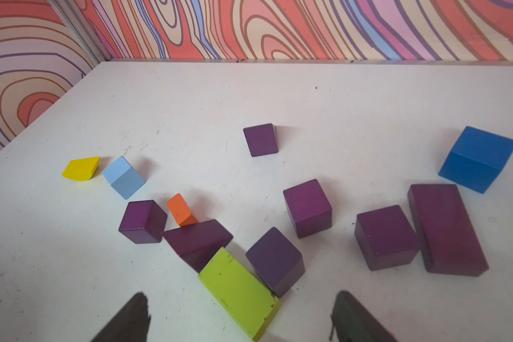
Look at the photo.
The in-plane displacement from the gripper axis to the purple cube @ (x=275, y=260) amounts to 0.024m right and 0.046m down.
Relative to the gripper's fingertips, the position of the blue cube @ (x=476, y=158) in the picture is higher.
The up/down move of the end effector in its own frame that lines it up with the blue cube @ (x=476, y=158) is 0.013m up.
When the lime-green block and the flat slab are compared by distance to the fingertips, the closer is the lime-green block.
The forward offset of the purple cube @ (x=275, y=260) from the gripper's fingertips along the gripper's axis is 0.066m.
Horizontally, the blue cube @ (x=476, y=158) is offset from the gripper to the right.
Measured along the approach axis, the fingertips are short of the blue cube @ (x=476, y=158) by 0.100m.
